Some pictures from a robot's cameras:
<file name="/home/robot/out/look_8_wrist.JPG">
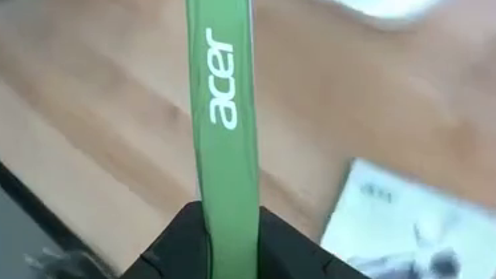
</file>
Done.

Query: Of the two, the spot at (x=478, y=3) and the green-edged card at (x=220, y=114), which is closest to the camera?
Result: The green-edged card at (x=220, y=114).
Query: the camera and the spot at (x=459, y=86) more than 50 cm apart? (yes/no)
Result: No.
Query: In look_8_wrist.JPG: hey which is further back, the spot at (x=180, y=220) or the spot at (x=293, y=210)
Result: The spot at (x=293, y=210).
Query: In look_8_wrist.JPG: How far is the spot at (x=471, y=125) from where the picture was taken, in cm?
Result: Around 24.7 cm.
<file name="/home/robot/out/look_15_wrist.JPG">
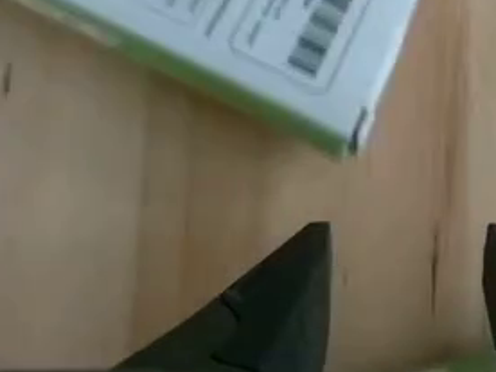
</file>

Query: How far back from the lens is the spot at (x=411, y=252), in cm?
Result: Around 12.4 cm.
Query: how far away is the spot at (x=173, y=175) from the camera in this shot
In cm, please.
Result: Around 12.3 cm.
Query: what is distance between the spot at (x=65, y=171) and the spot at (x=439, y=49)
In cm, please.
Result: Around 8.4 cm.
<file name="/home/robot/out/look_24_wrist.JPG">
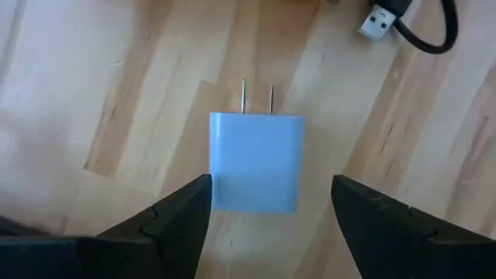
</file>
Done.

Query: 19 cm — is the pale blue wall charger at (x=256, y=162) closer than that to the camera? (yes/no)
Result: Yes.
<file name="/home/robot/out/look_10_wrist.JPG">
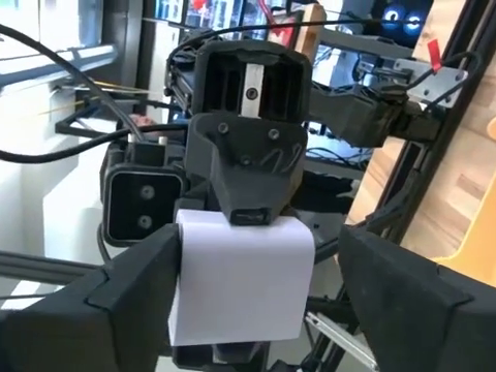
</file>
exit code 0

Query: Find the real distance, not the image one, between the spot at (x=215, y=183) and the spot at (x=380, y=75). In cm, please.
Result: Around 54.7 cm.
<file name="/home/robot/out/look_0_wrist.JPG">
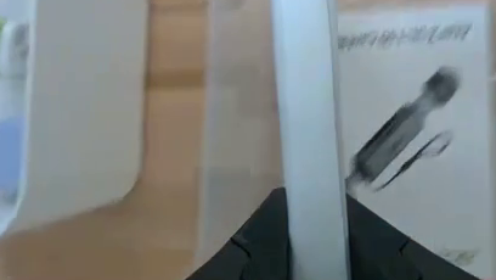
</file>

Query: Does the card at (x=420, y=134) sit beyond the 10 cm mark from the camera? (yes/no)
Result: Yes.
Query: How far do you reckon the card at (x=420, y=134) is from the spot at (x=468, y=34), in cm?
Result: Around 5.1 cm.
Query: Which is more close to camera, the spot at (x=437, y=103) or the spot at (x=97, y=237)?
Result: The spot at (x=437, y=103).
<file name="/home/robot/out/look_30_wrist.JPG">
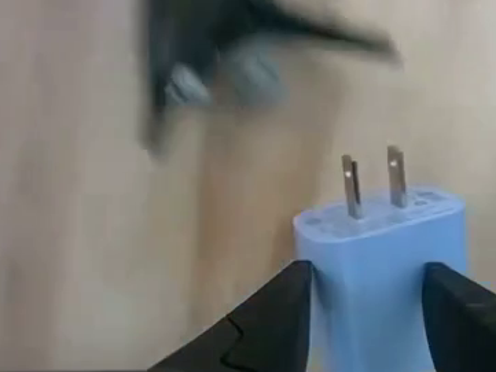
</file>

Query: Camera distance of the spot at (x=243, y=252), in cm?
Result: Around 9.2 cm.
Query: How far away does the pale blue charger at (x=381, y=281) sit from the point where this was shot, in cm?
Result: Around 9.2 cm.
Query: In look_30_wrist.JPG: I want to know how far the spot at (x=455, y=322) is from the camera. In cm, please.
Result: Around 7.7 cm.
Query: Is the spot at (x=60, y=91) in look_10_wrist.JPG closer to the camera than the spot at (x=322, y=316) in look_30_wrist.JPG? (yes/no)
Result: No.
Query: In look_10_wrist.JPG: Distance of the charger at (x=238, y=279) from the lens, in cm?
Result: Around 10.7 cm.
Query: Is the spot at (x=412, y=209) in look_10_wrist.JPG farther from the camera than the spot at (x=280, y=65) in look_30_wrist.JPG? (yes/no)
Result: Yes.
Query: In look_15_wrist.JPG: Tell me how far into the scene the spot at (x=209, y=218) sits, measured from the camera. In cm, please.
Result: Around 12.3 cm.
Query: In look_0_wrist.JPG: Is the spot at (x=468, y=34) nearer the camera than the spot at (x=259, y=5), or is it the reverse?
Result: The spot at (x=468, y=34).
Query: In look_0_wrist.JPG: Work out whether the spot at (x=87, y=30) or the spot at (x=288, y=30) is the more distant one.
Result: The spot at (x=87, y=30).
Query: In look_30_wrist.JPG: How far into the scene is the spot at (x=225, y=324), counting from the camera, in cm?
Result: Around 7.1 cm.
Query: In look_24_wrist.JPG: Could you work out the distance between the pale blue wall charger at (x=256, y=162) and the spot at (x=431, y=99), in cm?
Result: Around 10.2 cm.
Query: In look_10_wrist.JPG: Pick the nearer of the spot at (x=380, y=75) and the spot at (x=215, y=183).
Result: The spot at (x=215, y=183).
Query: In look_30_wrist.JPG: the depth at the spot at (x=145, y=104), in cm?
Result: Around 8.5 cm.
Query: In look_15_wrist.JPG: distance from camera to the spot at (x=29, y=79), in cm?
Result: Around 12.3 cm.
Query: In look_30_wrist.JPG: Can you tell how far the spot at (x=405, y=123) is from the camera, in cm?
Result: Around 8.8 cm.
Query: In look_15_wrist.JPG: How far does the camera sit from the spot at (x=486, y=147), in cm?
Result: Around 12.7 cm.
